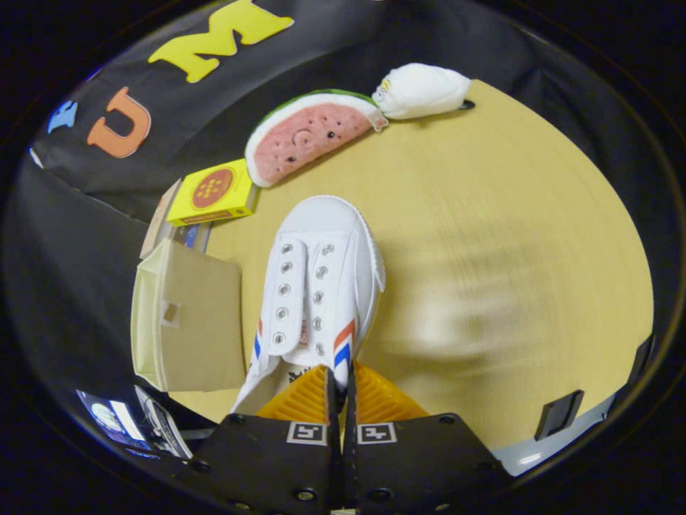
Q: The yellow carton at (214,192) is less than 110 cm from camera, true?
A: Yep.
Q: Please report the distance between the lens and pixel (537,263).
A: About 18.1 cm.
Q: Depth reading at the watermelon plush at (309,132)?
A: About 35.3 cm.
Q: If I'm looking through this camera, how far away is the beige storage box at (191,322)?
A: About 27.2 cm.
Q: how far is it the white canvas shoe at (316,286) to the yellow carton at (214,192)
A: About 47.6 cm.
